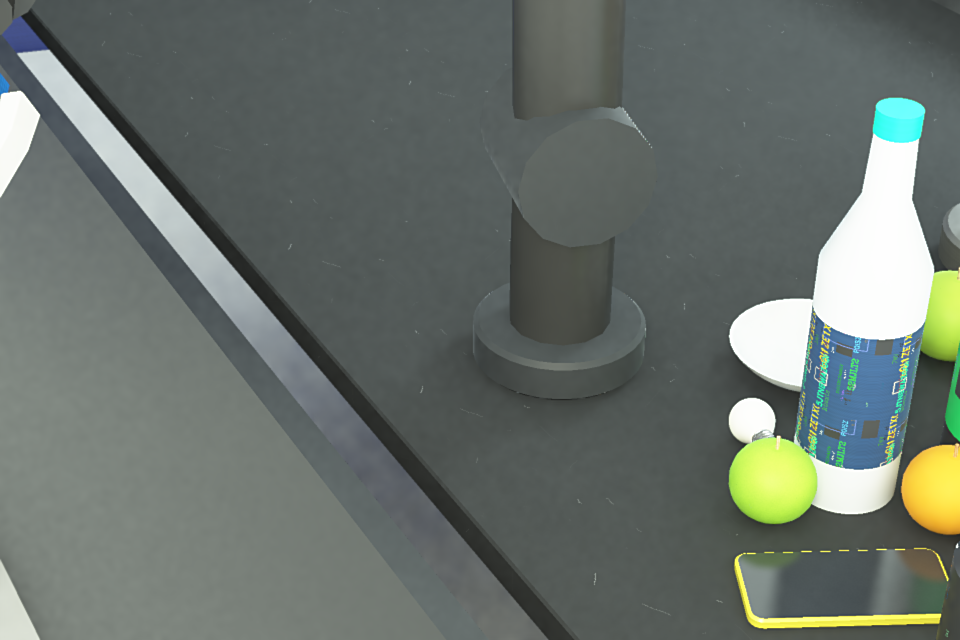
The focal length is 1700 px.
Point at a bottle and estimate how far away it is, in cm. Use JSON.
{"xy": [867, 326], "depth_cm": 112.6}
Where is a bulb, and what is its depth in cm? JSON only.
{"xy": [752, 420], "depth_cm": 125.8}
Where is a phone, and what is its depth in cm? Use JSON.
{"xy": [841, 587], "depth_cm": 113.6}
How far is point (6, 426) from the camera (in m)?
2.029
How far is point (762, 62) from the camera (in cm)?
185.5
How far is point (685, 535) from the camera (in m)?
1.192
